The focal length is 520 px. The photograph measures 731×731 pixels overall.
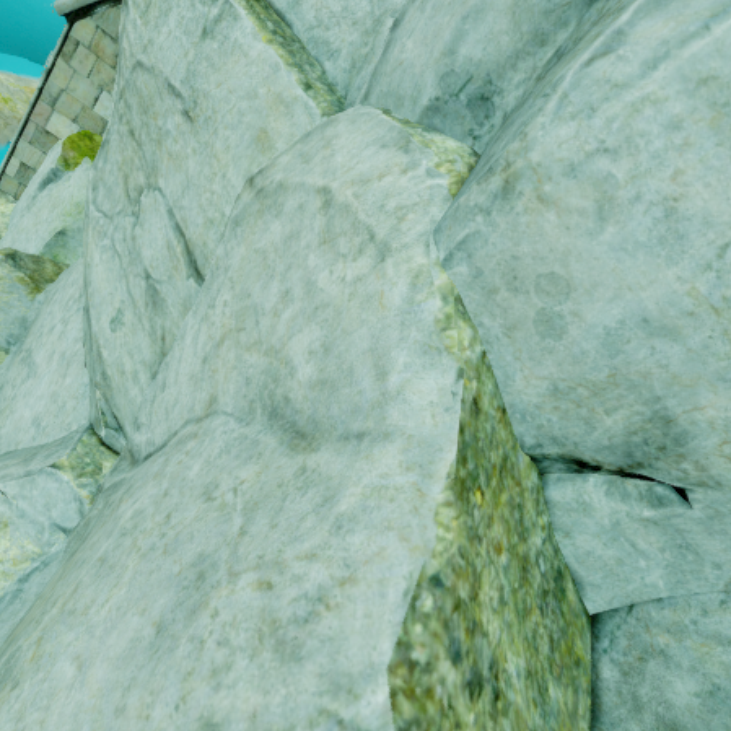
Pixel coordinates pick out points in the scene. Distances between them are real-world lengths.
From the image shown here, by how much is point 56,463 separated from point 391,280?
2814 mm

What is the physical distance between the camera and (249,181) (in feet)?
5.56

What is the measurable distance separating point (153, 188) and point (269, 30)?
97 cm

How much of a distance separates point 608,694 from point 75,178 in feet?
25.2

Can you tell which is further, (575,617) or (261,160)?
(261,160)

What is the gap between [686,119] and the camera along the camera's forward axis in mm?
775

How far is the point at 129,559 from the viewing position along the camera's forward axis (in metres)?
1.15

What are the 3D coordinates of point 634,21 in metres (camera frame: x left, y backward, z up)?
(-0.40, -0.83, 0.51)

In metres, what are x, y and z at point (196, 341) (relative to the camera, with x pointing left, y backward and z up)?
(0.59, -1.76, 0.08)

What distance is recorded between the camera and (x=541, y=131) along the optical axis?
880 millimetres

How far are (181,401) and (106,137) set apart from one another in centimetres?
210

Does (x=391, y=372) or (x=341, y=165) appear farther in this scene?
(x=341, y=165)

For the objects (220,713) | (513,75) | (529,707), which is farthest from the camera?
(513,75)

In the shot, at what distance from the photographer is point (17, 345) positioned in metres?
5.26

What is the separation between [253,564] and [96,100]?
9.71m

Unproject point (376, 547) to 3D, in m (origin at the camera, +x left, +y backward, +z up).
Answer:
(-0.01, -0.80, -0.28)

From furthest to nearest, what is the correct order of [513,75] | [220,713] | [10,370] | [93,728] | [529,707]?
[10,370] > [513,75] > [529,707] > [93,728] > [220,713]

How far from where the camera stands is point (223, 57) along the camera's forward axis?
209 cm

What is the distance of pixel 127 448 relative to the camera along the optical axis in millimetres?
2127

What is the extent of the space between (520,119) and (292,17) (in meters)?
1.71

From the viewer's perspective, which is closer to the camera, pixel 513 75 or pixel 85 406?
pixel 513 75

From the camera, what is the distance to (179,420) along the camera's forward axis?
5.69ft

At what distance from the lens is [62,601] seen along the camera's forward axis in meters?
1.20
